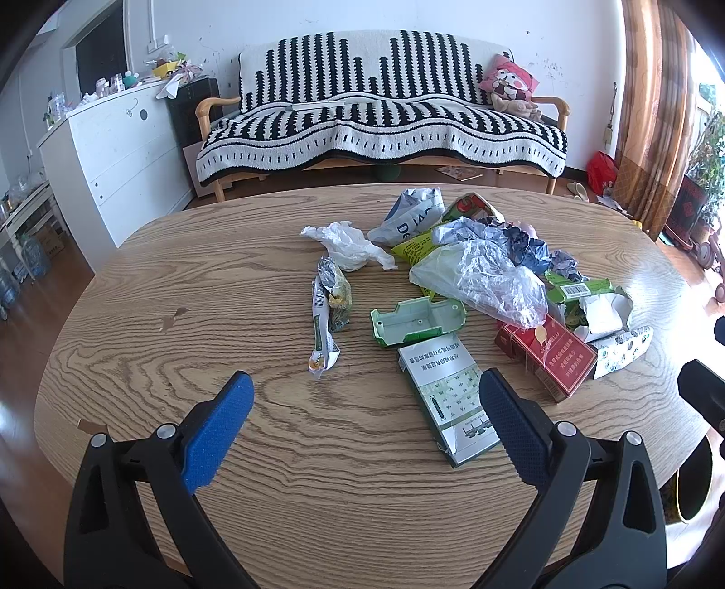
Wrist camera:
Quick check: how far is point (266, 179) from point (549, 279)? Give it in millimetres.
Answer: 1732 mm
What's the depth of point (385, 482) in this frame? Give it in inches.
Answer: 6.3 in
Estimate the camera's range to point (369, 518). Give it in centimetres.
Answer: 14.2 cm
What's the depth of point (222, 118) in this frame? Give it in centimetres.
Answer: 102.5 cm
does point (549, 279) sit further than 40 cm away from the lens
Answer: No
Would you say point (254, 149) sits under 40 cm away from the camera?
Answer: No
